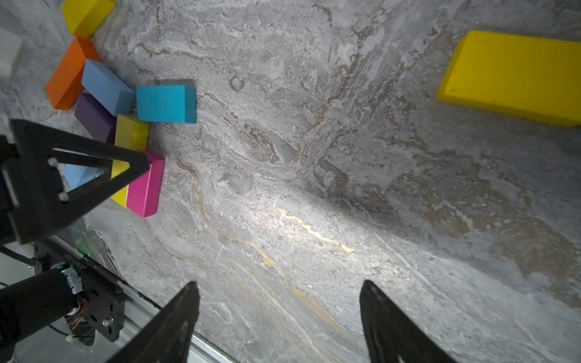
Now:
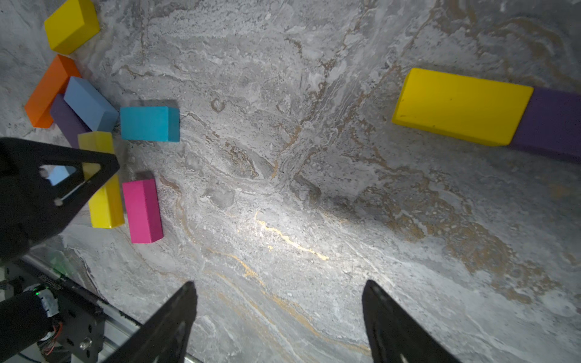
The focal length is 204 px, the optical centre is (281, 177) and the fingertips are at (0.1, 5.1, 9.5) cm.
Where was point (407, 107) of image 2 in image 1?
[460, 79]
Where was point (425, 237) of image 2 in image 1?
[470, 232]
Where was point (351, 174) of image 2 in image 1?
[384, 159]
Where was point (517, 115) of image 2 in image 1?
out of view
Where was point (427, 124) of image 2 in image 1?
[484, 99]
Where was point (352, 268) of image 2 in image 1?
[381, 263]
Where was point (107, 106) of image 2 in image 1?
[123, 87]
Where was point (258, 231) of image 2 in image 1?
[278, 219]
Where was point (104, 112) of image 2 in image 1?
[120, 92]
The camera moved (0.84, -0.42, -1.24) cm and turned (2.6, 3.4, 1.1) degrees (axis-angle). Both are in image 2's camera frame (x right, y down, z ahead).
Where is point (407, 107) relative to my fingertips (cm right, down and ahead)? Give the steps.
Same point in image 1: (460, 79)
Lens distortion: small
With the camera's turn undone = (460, 79) rotated by (-2.6, -3.4, -1.1) degrees = (435, 91)
Disparity in x = 435 - 407 = 28 px
Pixels from centre = 435 - 281 = 154 px
Depth = (focal length · move right - pixels from centre · move ahead) / disparity = (204 · 0.84 - 154 · (-1.24)) / 28 = (171.36 - (-190.96)) / 28 = 362.32 / 28 = 12.9 cm
Right of the camera ≈ 8.0 cm
Down from the camera ≈ -4.1 cm
From the fingertips = (right, down, depth) - fingertips = (8.0, -4.1, 12.9) - (0.1, 5.1, 9.5) = (7.9, -9.2, 3.4) cm
Would the fingertips close on that exact spot? no
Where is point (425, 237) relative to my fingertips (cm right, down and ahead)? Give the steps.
Same point in image 1: (470, 232)
Lens distortion: small
With the camera's turn undone = (470, 232) rotated by (-2.6, -3.4, -1.1) degrees = (452, 236)
Disparity in x = 452 - 425 = 27 px
Pixels from centre = 452 - 281 = 171 px
Depth = (focal length · move right - pixels from centre · move ahead) / disparity = (204 · 0.84 - 171 · (-1.24)) / 27 = (171.36 - (-212.04)) / 27 = 383.4 / 27 = 14.2 cm
Right of the camera ≈ 10.1 cm
Down from the camera ≈ 3.9 cm
From the fingertips = (right, down, depth) - fingertips = (10.1, 3.9, 14.2) - (0.1, 5.1, 9.5) = (10.0, -1.2, 4.7) cm
Would the fingertips close on that exact spot? no
